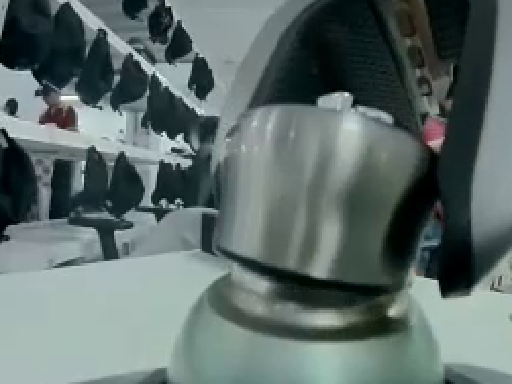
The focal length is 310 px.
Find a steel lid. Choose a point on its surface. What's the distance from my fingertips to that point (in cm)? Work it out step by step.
Where the fingertips would meet: at (322, 361), depth ≈ 11.0 cm
Steel lid: at (315, 188), depth ≈ 5.8 cm
Forward = object depth - fingertip depth = 5.8 - 11.0 = -5.2 cm
Right of the fingertips ≈ -0.5 cm
Down from the fingertips ≈ -5.9 cm
Straight-line distance = √(forward² + right² + down²) = √((-5.2)² + (-0.5)² + (-5.9)²) = 7.9 cm
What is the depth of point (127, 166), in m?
1.187
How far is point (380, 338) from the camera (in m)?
0.071
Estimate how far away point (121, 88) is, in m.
1.082
